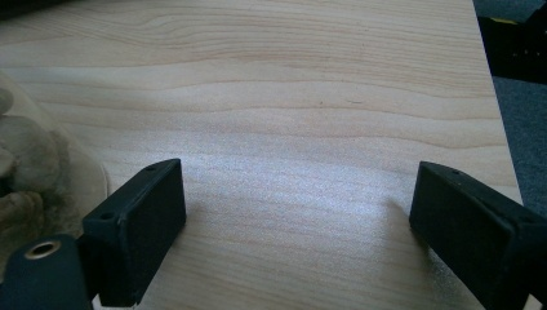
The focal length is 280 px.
**Distance of the point at x=97, y=129 from the lens? [mm] No need to be exact.**
119

**Depth check: is the point at x=78, y=44 in front of the point at x=203, y=284 from the camera's point of view? Reply YES or NO.**
NO

**distance from the point at x=176, y=255 to the point at x=78, y=44? [mm] No need to be exact.**
124

**what depth is the point at x=176, y=255 at
[mm] No need to be exact.**
95

**Distance of the point at x=29, y=85 from the lens? [mm] No need to be exact.**
131

**Next, the distance between the point at x=388, y=168 and the point at x=203, y=284. [mm] No need to be exact.**
80

**If I'm looking through this camera, how far away is the point at x=247, y=256? [mm] No need to be exact.**
95

